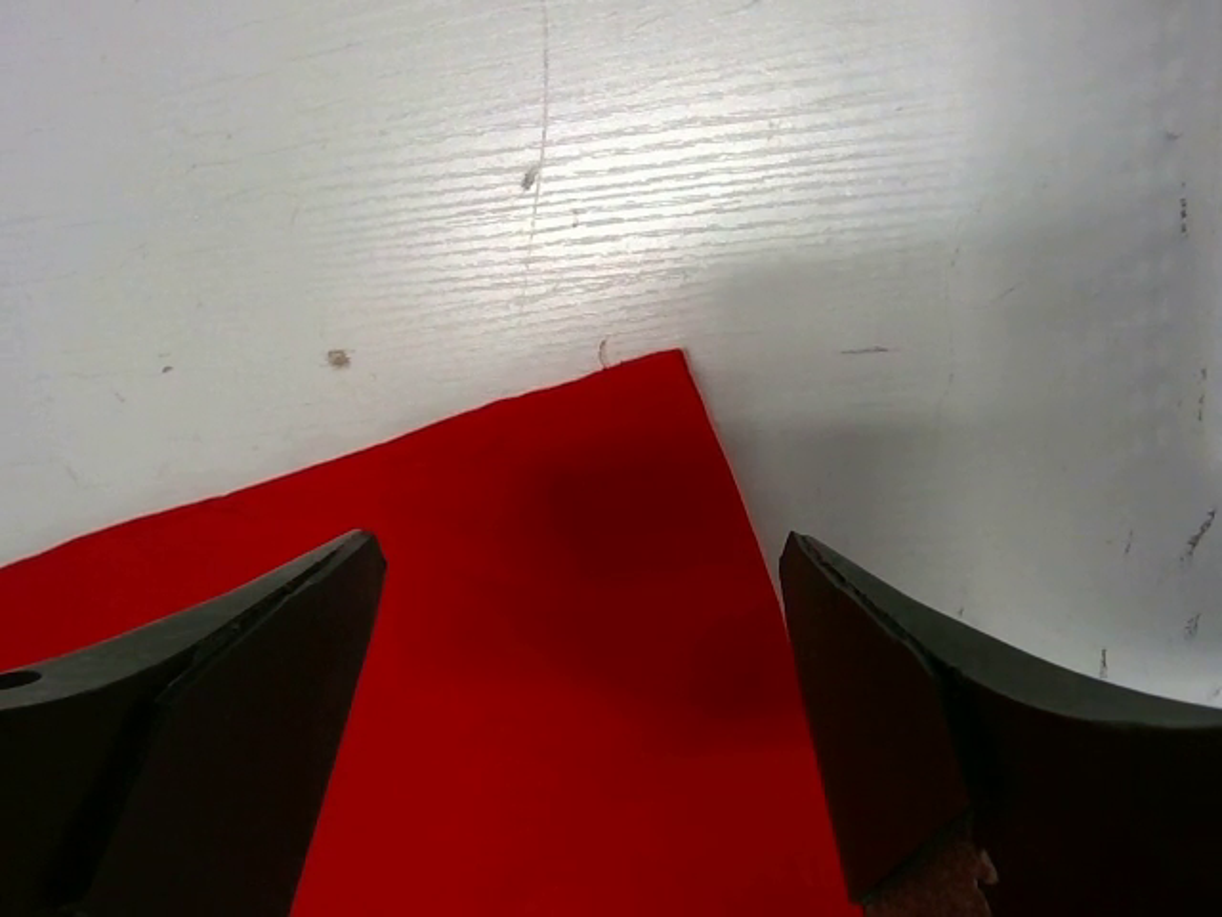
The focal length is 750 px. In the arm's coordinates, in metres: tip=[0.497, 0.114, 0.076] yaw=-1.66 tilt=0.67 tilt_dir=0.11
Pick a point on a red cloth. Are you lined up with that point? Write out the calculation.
Red cloth: at (575, 744)
Where the gripper would land if lowered straight down: (624, 479)
Error right in the picture ≈ -0.015 m
Error up in the picture ≈ -0.085 m
Picture right, in the arm's axes = (cos(yaw), sin(yaw)) = (cos(-1.66), sin(-1.66)) = (-0.089, -0.996)
Picture up, in the arm's axes = (-sin(yaw), cos(yaw)) = (0.996, -0.089)
Move = error right × picture right + error up × picture up = -0.015 × (-0.089, -0.996) + (-0.085) × (0.996, -0.089) = (-0.083, 0.023) m
New position = tip + move = (0.497, 0.114) + (-0.083, 0.023) = (0.414, 0.137) m
Length of the move = √((-0.083)² + 0.023²) = 0.086 m
Lined up (within 0.02 m)? 0.086 ≥ 0.02, so no
